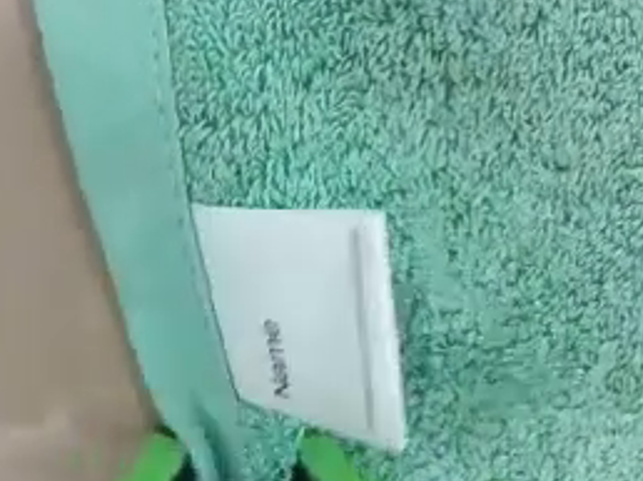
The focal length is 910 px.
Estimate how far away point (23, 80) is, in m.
0.13
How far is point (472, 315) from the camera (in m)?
0.14
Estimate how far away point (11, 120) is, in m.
0.13
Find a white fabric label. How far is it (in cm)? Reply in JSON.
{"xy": [300, 277], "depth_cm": 13.0}
